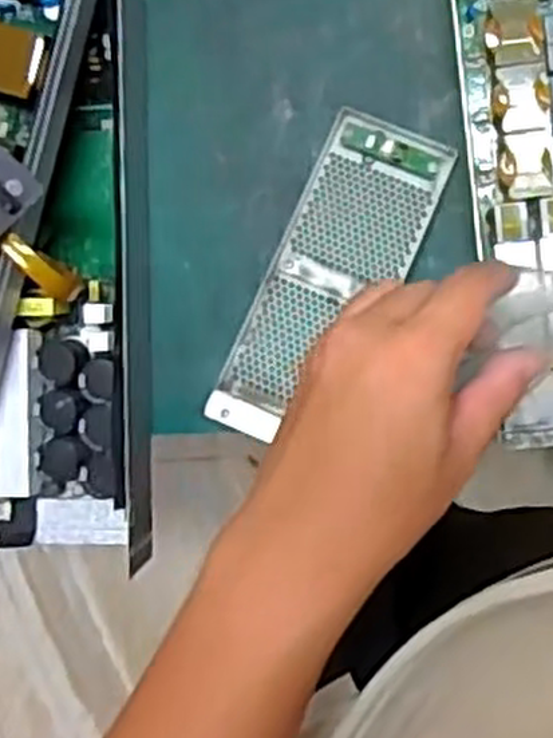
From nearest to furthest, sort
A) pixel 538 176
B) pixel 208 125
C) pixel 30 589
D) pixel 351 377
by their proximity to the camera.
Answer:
pixel 351 377 < pixel 538 176 < pixel 208 125 < pixel 30 589

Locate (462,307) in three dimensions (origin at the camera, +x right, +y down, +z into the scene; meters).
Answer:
(0.070, -0.023, 0.367)

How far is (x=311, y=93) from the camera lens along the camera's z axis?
0.656 m

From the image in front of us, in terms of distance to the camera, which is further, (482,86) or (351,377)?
(482,86)

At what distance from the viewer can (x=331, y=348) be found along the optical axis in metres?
0.362

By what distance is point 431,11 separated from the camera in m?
0.639

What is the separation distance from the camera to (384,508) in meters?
0.349

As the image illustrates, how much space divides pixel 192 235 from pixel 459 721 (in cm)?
41.7

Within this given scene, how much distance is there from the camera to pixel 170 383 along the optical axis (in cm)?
69.4

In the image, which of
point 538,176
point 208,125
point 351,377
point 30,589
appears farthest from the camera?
point 30,589

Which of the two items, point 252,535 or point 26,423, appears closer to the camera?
point 252,535

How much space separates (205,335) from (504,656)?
37.1 centimetres

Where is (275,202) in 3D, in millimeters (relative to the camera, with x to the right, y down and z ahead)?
(-1, -114, 663)

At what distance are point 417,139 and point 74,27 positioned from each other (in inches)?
9.03

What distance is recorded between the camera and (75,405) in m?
0.664

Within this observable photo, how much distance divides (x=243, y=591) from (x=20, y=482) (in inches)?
14.33

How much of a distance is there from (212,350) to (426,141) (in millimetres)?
203

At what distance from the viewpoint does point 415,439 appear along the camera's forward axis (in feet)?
1.146

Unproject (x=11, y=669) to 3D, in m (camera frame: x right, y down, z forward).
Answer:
(-0.392, 0.442, 1.534)

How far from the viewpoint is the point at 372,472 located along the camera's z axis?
347 mm

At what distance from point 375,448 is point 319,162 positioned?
343mm

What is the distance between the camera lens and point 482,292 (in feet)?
1.244

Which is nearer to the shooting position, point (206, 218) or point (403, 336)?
point (403, 336)
